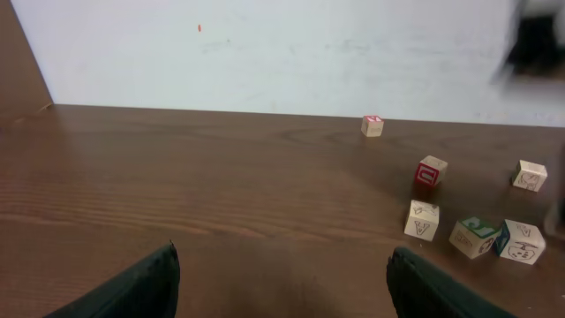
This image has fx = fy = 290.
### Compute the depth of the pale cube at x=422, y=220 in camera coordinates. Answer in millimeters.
Roughly 308 mm.

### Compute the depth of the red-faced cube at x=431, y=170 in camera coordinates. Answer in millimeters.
Roughly 393 mm.

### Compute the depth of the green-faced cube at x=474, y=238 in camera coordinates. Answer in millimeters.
Roughly 291 mm.

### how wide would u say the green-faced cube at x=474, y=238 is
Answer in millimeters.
43 mm

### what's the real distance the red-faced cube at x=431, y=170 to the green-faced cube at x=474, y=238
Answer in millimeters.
It comes to 122 mm.

